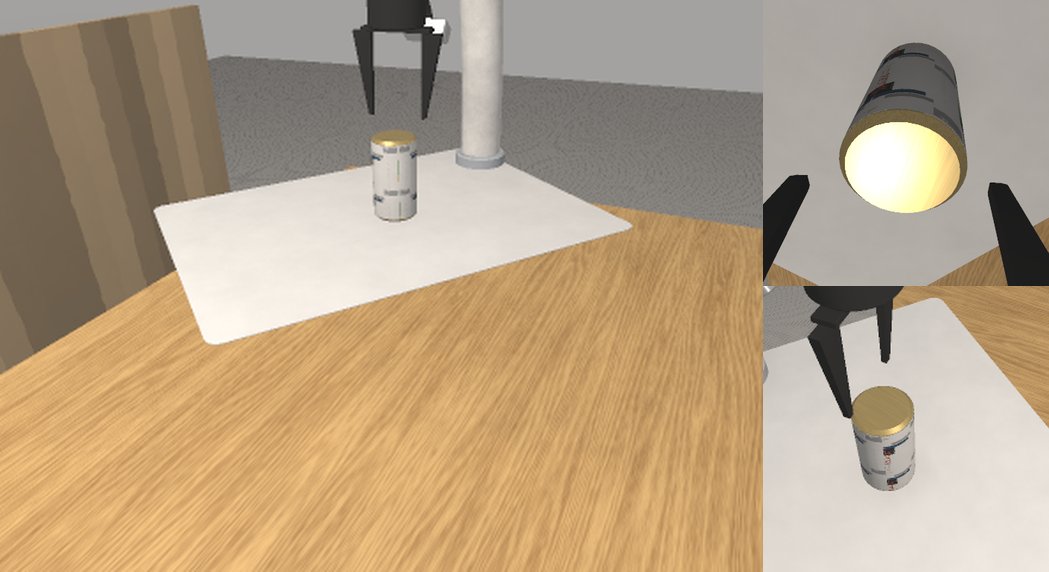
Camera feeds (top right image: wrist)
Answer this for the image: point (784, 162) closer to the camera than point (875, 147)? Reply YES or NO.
NO
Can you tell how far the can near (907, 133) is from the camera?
approx. 13.6cm
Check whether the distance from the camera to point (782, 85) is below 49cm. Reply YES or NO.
YES
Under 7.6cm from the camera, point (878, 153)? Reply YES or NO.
NO
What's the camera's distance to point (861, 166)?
approx. 14.9cm
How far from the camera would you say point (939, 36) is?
approx. 22.9cm
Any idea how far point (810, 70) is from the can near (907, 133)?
approx. 15.4cm
